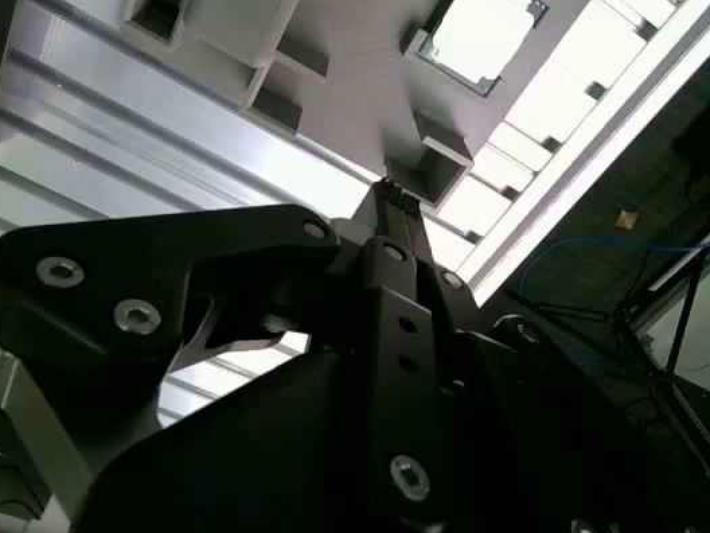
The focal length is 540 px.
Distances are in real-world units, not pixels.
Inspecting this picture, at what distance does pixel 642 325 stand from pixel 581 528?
4.712 ft

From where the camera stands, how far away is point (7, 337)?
0.076m

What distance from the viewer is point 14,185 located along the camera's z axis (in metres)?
0.338

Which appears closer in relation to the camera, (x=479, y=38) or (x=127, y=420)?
(x=127, y=420)

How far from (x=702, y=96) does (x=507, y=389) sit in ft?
4.330

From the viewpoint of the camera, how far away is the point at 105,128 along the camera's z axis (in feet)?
1.050

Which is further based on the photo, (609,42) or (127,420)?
(609,42)

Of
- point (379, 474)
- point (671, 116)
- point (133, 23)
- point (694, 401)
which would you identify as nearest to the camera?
point (379, 474)

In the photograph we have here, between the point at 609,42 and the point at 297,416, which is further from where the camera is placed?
the point at 609,42

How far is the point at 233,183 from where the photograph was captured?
1.132 ft

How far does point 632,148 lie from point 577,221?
205 mm

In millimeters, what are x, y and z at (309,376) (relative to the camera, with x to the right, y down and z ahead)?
(-7, 18, 86)

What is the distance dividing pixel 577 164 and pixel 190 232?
30.3 centimetres

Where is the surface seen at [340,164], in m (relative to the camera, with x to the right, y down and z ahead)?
(-0.009, -0.065, 0.339)

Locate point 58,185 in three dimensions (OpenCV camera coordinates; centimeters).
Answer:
(-19.3, -5.3, 33.9)

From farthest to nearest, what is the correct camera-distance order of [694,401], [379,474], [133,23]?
[694,401] → [133,23] → [379,474]

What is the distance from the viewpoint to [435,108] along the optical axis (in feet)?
1.029

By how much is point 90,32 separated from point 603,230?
1.279 metres

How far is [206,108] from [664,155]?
47.34 inches

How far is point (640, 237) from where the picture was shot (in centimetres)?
132.8

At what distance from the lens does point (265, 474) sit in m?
0.067

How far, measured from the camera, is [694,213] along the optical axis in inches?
50.54

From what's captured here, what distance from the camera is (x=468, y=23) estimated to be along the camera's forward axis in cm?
27.5
